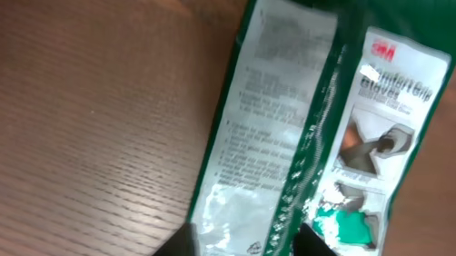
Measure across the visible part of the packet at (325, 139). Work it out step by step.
Actual size ~ 13.1 cm
Edge pixels: (219, 104), (407, 167)
Size in pixels = sqrt((407 - 219)**2 + (167 - 104)**2) = 198 px
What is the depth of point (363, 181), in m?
0.186
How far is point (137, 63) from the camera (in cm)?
18.0
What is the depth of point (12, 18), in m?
0.170
